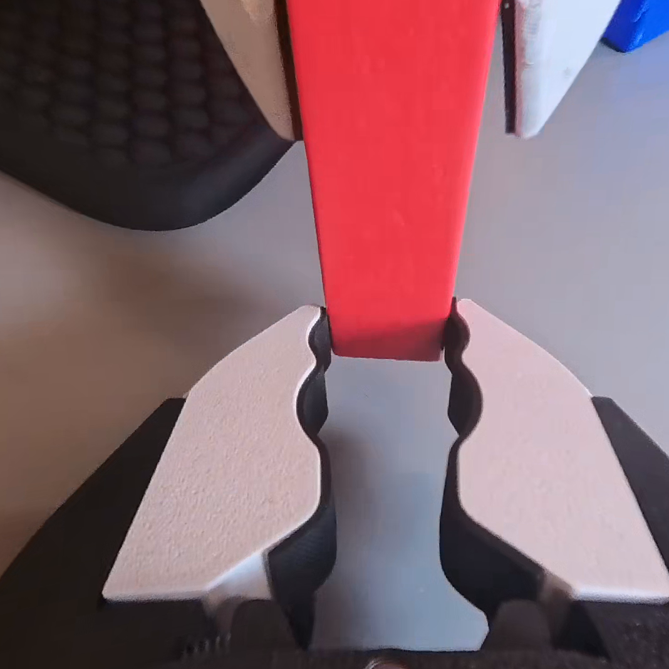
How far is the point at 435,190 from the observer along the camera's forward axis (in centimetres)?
9.2

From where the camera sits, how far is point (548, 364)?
9.8 centimetres

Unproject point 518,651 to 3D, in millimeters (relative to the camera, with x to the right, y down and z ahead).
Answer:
(20, 33, 50)

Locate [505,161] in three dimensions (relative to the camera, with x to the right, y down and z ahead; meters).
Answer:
(0.079, -0.077, 0.217)

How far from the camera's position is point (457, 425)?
4.15 inches

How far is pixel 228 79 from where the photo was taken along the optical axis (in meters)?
0.228

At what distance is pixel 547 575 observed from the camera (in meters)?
0.061

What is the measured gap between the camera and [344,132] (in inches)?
3.42

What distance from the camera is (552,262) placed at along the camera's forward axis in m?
0.192

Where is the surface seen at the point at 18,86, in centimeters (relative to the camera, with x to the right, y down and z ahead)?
(-13.3, -10.7, 23.7)

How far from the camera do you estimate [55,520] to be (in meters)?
0.076

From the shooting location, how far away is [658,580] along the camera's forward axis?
0.059m
